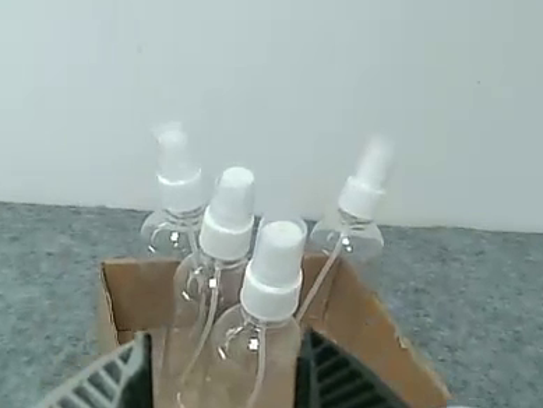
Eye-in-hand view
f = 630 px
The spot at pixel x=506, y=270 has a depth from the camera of 595 millimetres.
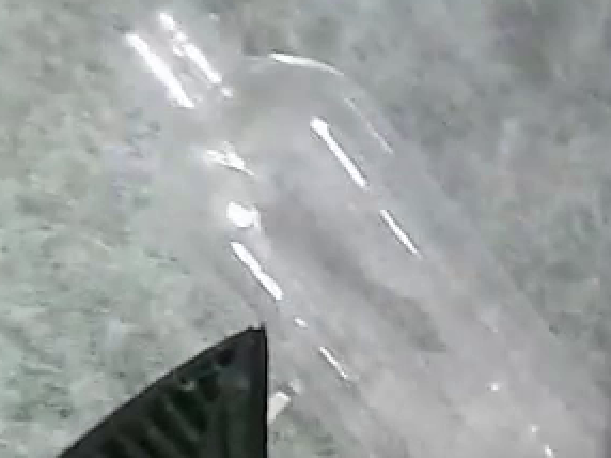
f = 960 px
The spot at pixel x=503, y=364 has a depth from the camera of 206 millimetres.
